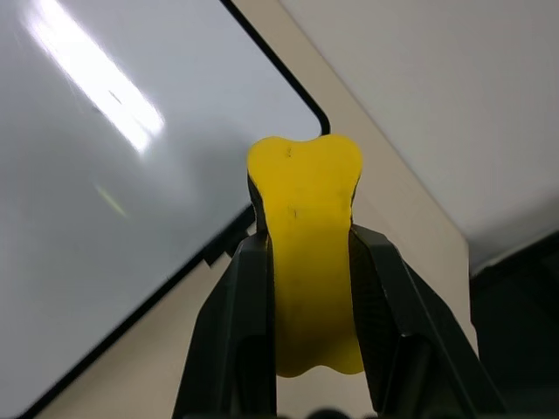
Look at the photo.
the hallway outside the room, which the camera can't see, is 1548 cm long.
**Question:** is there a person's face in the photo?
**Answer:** no, there isn't

**Question:** Please identify which of the spot at pixel column 438, row 336 and the spot located at column 306, row 254 is nearest the camera.
**Answer:** spot at pixel column 438, row 336

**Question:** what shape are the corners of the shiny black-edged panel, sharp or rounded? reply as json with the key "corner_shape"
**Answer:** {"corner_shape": "rounded"}

**Question:** What's the distance to the spot at pixel column 348, row 140 from the camera position (cm)? Number only.
**Answer:** 10.8

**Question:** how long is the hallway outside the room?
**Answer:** 1548 cm

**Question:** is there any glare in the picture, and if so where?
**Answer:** yes, on the shiny panel at the upper left

